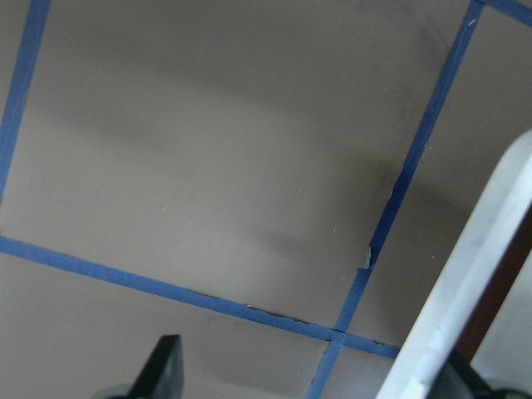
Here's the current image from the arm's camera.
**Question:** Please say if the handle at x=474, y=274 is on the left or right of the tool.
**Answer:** right

